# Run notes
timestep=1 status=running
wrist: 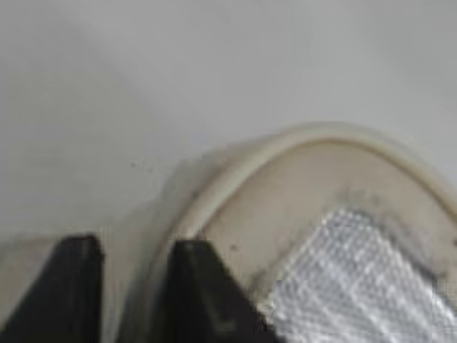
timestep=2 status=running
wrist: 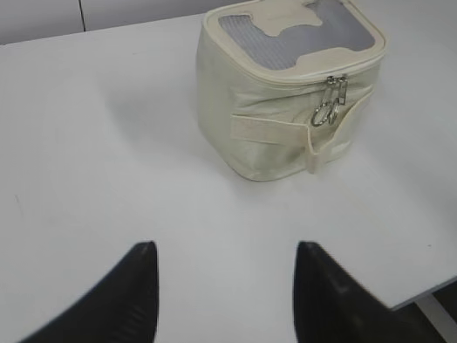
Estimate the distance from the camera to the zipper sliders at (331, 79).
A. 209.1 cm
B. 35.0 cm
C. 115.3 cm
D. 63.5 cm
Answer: B
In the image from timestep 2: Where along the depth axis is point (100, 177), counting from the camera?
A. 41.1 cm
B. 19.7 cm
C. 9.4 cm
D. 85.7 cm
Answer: A
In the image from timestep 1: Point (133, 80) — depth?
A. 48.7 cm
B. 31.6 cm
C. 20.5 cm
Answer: C
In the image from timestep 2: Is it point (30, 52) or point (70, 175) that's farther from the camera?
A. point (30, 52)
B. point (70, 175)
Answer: A
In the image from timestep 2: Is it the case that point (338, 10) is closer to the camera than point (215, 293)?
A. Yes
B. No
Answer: B
